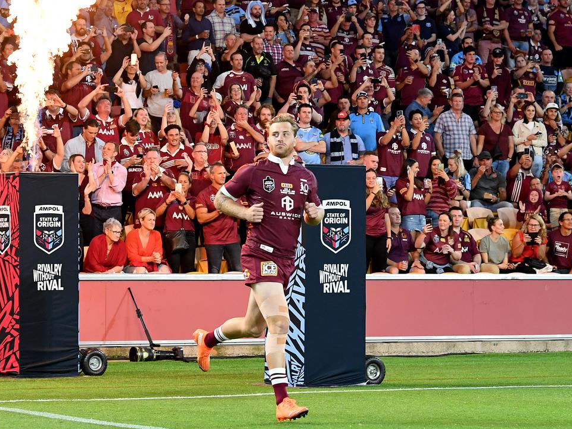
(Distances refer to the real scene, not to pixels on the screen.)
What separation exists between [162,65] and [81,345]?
6.66 m

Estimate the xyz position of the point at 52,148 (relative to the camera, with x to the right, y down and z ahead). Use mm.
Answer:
(-3878, -1102, 17305)

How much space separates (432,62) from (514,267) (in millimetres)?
6561

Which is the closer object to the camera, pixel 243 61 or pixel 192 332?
pixel 192 332

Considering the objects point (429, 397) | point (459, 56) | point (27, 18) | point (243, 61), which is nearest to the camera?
point (429, 397)

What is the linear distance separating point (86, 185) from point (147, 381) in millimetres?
5522

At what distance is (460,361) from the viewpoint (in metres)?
15.4

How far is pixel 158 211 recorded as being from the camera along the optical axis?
16662 millimetres

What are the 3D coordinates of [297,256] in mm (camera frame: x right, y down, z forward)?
(115, 441, 11033)

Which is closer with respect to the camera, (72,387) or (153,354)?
(72,387)

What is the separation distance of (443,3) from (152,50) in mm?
8489

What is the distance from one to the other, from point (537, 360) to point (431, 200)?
4.71m

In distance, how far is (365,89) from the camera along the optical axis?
21.2 metres

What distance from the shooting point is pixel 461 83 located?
77.1ft

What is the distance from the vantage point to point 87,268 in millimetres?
15584

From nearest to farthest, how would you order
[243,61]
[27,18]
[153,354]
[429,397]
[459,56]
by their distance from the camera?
1. [429,397]
2. [153,354]
3. [27,18]
4. [243,61]
5. [459,56]

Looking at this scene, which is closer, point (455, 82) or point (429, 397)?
point (429, 397)

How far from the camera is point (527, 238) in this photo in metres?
19.1

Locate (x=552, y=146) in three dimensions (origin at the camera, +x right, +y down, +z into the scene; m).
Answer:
(5.79, -1.49, 23.06)

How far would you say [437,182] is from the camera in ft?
64.8

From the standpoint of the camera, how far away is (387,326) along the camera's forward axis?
16.4 metres

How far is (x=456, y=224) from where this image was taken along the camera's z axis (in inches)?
727

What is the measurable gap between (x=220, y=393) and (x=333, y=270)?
1.84 metres
